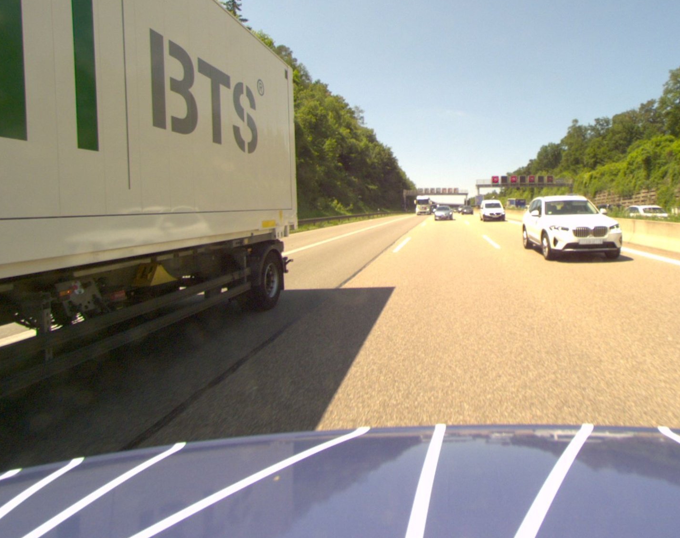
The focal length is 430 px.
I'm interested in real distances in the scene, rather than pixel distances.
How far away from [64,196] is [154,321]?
58.1 inches

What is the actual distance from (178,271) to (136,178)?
1917mm

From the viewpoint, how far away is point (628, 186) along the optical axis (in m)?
59.2

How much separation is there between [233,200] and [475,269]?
658 centimetres

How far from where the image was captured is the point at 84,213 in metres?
3.68

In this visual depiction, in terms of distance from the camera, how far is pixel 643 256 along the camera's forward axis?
35.1 ft

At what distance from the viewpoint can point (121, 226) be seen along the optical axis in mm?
4046

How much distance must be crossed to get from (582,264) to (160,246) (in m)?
9.43

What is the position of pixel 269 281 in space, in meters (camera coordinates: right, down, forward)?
(-0.97, 0.15, 7.24)

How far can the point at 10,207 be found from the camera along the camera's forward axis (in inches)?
124

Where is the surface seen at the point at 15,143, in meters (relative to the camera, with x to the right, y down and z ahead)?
(-1.92, -0.80, 3.13)

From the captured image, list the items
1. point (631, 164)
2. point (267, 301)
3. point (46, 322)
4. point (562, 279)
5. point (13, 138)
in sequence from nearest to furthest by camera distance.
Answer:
1. point (13, 138)
2. point (46, 322)
3. point (267, 301)
4. point (562, 279)
5. point (631, 164)

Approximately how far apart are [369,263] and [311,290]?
143 inches

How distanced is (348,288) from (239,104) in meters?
4.39

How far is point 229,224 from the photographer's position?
579cm

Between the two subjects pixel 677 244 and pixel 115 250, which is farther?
pixel 677 244

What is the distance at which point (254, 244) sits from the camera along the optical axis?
21.7ft

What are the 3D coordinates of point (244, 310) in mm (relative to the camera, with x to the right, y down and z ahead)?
(-1249, 546, 6906)

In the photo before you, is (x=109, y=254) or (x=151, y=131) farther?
(x=151, y=131)

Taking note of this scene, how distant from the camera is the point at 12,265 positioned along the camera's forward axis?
126 inches

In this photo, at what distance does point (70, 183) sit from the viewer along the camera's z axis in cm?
355

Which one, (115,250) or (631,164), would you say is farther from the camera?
(631,164)

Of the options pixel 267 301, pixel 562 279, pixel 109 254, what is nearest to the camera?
pixel 109 254
